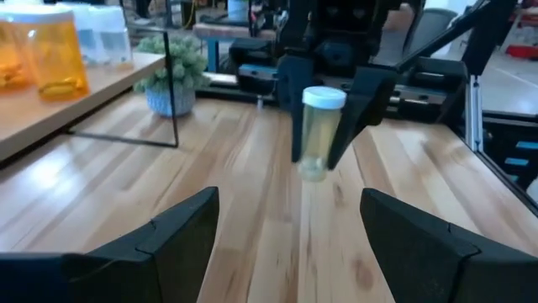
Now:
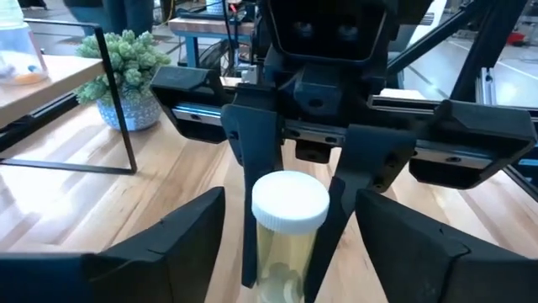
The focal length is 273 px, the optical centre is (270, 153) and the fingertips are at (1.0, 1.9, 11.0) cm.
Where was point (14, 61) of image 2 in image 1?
[115, 53]
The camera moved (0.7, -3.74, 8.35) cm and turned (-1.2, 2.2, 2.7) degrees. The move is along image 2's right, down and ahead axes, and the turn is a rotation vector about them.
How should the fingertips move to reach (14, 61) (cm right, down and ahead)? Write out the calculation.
Match in image 1: (115, 53)
Lens distortion: small
Corrected for the turn = (115, 53) rotated by (1.2, -2.2, -2.7) degrees = (95, 52)
Parallax in x = 95 - 14 = 81 px
Pixels from centre = 95 - 270 = -175 px
Depth = (focal length * move right - pixels from centre * move ahead) / parallax = (273 * 0.7 - (-175) * 8.35) / 81 = (191.1 - (-1461.25)) / 81 = 1652.35 / 81 = 20.4 cm
Right of the camera ~ -19.4 cm
Down from the camera ~ -7.0 cm
From the fingertips = (right, down, depth) - fingertips = (-19.4, -7.0, 20.4) - (1.0, 1.9, 11.0) = (-20.4, -8.9, 9.4) cm
Between the fingers? no
